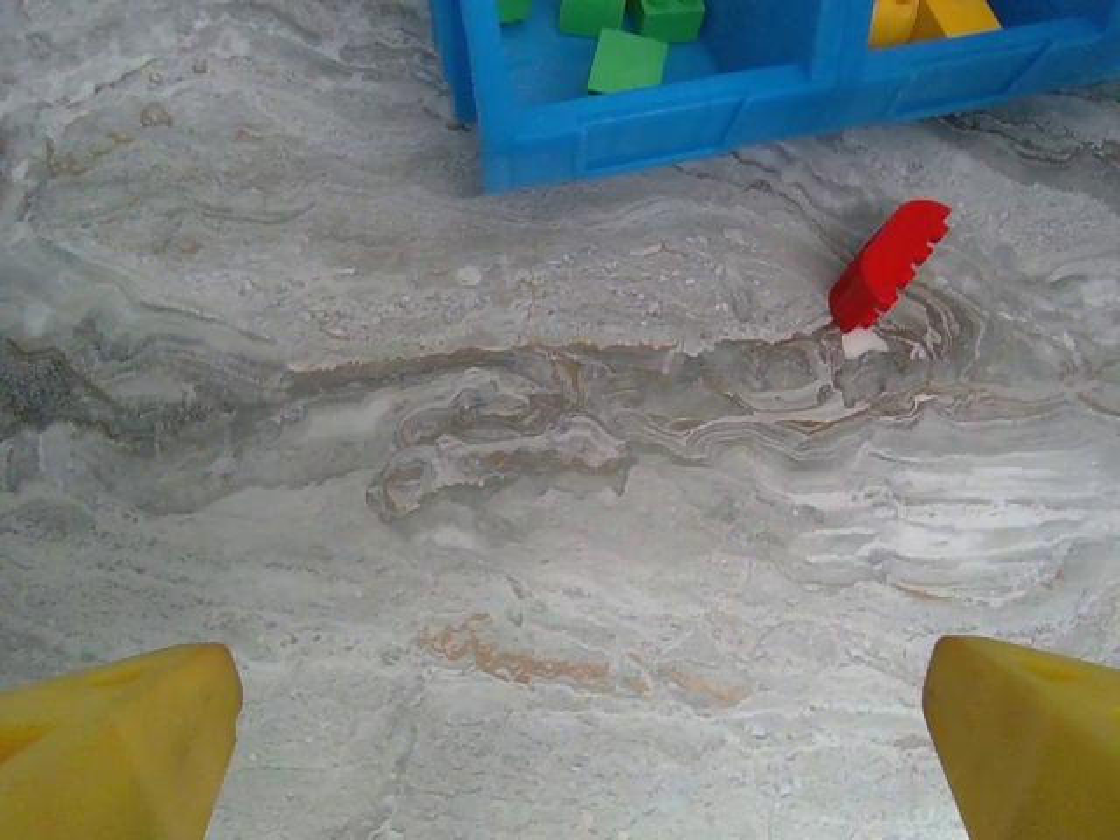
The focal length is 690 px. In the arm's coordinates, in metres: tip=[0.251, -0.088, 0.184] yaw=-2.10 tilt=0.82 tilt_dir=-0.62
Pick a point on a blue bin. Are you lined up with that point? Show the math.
Blue bin: pixel (776, 69)
Spot straight below the gripper: (533, 686)
Error right in the image ≈ 0.092 m
Error up in the image ≈ 0.238 m
Image right, in the arm's axes = (cos(yaw), sin(yaw)) = (cos(-2.10), sin(-2.10)) = (-0.505, -0.863)
Image up, in the arm's axes = (-sin(yaw), cos(yaw)) = (0.863, -0.505)
Move = error right · image right + error up · image up = 0.092 · (-0.505, -0.863) + 0.238 · (0.863, -0.505) = (0.159, -0.200) m
Target = tip + move = (0.251, -0.088) + (0.159, -0.200) = (0.410, -0.288) m
Length of the move = √(0.159² + (-0.200)²) = 0.256 m
Lined up (within 0.02 m)? 0.256 ≥ 0.02, so no
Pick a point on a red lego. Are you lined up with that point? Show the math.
Red lego: pixel (881, 270)
Spot straight below the gripper: (533, 686)
Error right in the image ≈ 0.142 m
Error up in the image ≈ 0.164 m
Image right, in the arm's axes = (cos(yaw), sin(yaw)) = (cos(-2.10), sin(-2.10)) = (-0.505, -0.863)
Image up, in the arm's axes = (-sin(yaw), cos(yaw)) = (0.863, -0.505)
Move = error right · image right + error up · image up = 0.142 · (-0.505, -0.863) + 0.164 · (0.863, -0.505) = (0.070, -0.205) m
Target = tip + move = (0.251, -0.088) + (0.070, -0.205) = (0.321, -0.293) m
Length of the move = √(0.070² + (-0.205)²) = 0.217 m
Lined up (within 0.02 m)? 0.217 ≥ 0.02, so no
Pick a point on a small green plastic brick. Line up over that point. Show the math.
Small green plastic brick: pixel (627, 62)
Spot straight below the gripper: (533, 686)
Error right in the image ≈ 0.034 m
Error up in the image ≈ 0.262 m
Image right, in the arm's axes = (cos(yaw), sin(yaw)) = (cos(-2.10), sin(-2.10)) = (-0.505, -0.863)
Image up, in the arm's axes = (-sin(yaw), cos(yaw)) = (0.863, -0.505)
Move = error right · image right + error up · image up = 0.034 · (-0.505, -0.863) + 0.262 · (0.863, -0.505) = (0.209, -0.162) m
Target = tip + move = (0.251, -0.088) + (0.209, -0.162) = (0.460, -0.250) m
Length of the move = √(0.209² + (-0.162)²) = 0.264 m
Lined up to begin with (within 0.02 m)? 0.264 ≥ 0.02, so no
